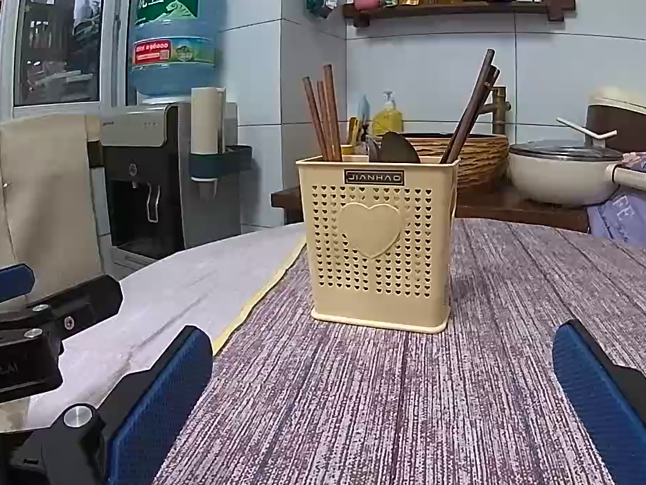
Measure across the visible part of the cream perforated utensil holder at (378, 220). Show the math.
Actual span ≈ 13.0 cm
Opposite edges: (307, 239), (449, 247)
Span in pixels = √((449 − 307)² + (247 − 239)²) = 142 px
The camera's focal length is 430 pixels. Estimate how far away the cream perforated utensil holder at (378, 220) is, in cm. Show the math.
Distance from the camera = focal length × actual span ÷ span in pixels = 430 × 13.0 ÷ 142 = 39.4 cm
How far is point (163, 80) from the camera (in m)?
1.003
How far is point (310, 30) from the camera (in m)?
1.213
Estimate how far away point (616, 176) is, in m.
0.813
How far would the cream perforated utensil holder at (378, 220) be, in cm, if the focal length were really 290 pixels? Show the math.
Distance from the camera = focal length × actual span ÷ span in pixels = 290 × 13.0 ÷ 142 = 26.5 cm
